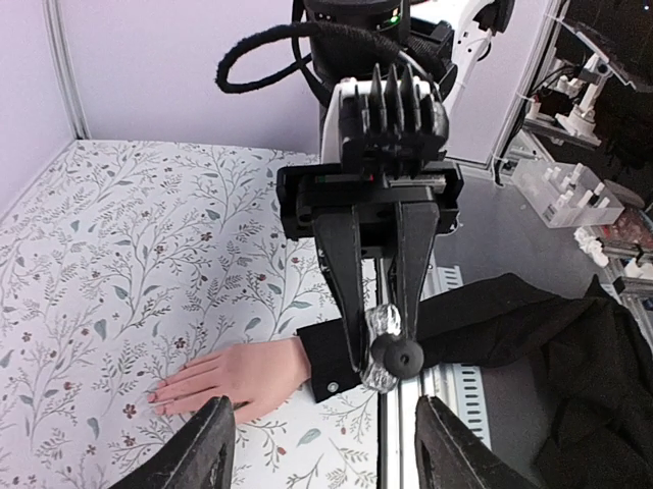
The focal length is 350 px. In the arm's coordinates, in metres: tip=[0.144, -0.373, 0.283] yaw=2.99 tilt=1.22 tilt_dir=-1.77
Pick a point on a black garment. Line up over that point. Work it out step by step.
Black garment: at (486, 323)
Where the gripper would land: (290, 482)
Gap right in the picture ≈ 0.228 m
Gap up in the picture ≈ 0.169 m
Picture right, in the arm's axes = (cos(yaw), sin(yaw)) = (cos(2.99), sin(2.99)) = (-0.989, 0.151)
Picture up, in the arm's axes = (-sin(yaw), cos(yaw)) = (-0.151, -0.989)
Move = gap right · picture right + gap up · picture up = 0.228 · (-0.989, 0.151) + 0.169 · (-0.151, -0.989) = (-0.251, -0.133) m
New position = tip + move = (0.144, -0.373) + (-0.251, -0.133) = (-0.107, -0.506) m
Distance to move = √((-0.251)² + (-0.133)²) = 0.284 m
Lined up to begin with (within 0.02 m)? 0.284 ≥ 0.02, so no
